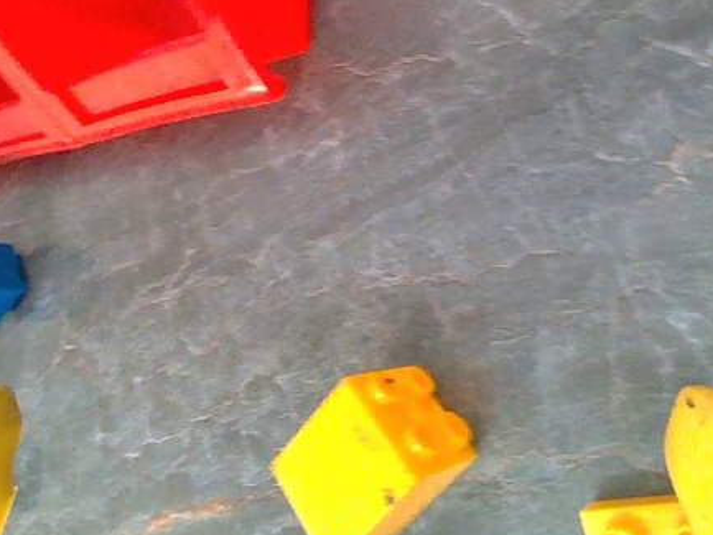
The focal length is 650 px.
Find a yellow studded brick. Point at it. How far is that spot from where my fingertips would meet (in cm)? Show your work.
Where the fingertips would meet: pixel (345, 417), depth ≈ 9.3 cm
Yellow studded brick: pixel (377, 463), depth ≈ 15.9 cm
Ahead = object depth − fingertip depth = 15.9 − 9.3 = 6.6 cm
Right of the fingertips ≈ 0.8 cm
Down from the fingertips ≈ 3.6 cm
Distance = √(ahead² + right² + down²) = √(6.6² + 0.8² + 3.6²) = 7.6 cm
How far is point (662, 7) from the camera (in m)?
0.162
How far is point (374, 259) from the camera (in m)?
0.208
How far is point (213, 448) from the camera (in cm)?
24.2
